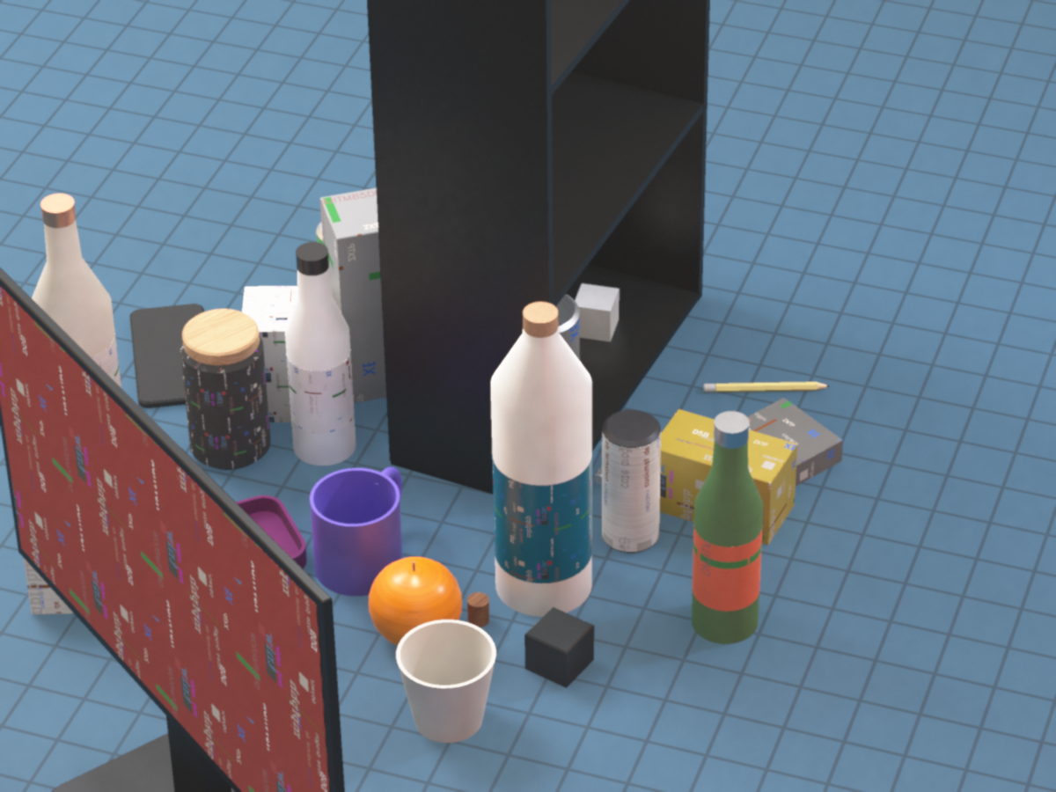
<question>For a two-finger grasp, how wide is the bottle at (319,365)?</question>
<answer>0.2ft.</answer>
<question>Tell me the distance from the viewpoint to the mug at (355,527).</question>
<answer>9.6ft.</answer>
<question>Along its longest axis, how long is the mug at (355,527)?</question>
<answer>0.4ft.</answer>
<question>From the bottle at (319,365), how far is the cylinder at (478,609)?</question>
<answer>1.0ft.</answer>
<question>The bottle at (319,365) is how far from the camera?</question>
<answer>10.0ft.</answer>
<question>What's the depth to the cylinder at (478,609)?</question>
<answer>9.6ft.</answer>
